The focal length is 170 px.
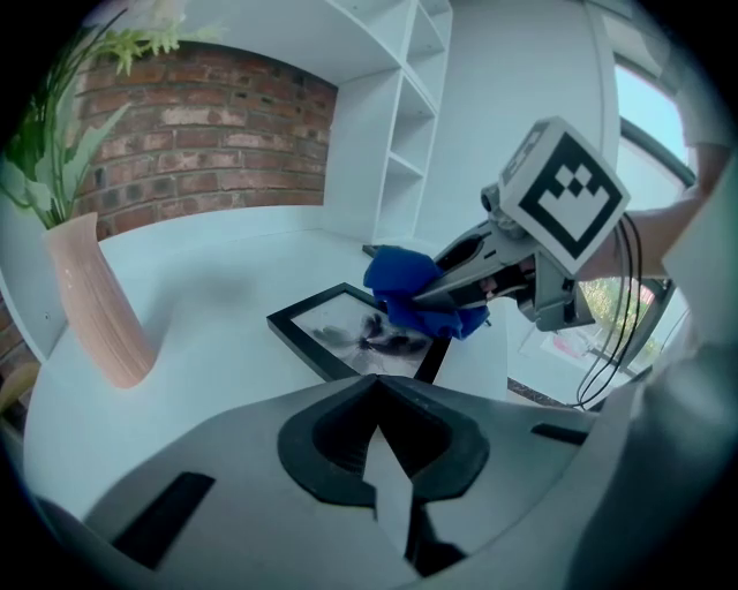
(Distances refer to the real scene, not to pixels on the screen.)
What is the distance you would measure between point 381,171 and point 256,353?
46.4 cm

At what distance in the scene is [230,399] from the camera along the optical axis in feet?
0.287

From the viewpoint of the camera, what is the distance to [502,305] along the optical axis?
0.895ft

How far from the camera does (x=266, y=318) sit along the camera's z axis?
14.8 cm

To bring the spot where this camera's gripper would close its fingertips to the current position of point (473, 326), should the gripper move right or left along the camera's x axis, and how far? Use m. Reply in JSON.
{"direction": "right", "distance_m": 0.096}

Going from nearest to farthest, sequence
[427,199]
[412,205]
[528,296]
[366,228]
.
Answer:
[528,296] → [366,228] → [412,205] → [427,199]

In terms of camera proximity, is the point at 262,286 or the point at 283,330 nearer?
the point at 283,330

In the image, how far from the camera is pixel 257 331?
146mm

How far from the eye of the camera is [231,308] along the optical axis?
0.164 meters

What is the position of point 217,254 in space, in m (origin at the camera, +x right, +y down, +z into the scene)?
(-0.323, -0.079, 0.283)

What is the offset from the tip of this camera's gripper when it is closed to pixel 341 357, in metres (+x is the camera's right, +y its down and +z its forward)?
(-0.033, -0.002, 0.020)

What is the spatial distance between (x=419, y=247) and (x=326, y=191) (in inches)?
14.23

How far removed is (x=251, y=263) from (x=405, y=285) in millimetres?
269

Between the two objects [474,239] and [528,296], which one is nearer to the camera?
[528,296]

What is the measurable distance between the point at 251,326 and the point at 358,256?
0.267 metres

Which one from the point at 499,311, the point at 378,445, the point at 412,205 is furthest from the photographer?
the point at 412,205

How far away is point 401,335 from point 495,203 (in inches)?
5.62

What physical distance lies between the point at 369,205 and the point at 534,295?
1.418 feet

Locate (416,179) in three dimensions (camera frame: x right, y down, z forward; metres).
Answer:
(0.166, -0.433, 0.584)

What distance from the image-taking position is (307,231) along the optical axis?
52.9 centimetres

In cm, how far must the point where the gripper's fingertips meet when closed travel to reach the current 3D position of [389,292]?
8.2

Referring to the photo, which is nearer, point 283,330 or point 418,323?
point 283,330

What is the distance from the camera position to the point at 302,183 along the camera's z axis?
1.725ft

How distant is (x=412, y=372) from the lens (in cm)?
12.8

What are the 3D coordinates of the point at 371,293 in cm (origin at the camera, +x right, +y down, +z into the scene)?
(-0.2, 0.1, 24.3)

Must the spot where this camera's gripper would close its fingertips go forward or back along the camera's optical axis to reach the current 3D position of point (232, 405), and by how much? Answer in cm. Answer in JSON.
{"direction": "back", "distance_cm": 2.5}

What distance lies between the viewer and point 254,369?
11.3 cm
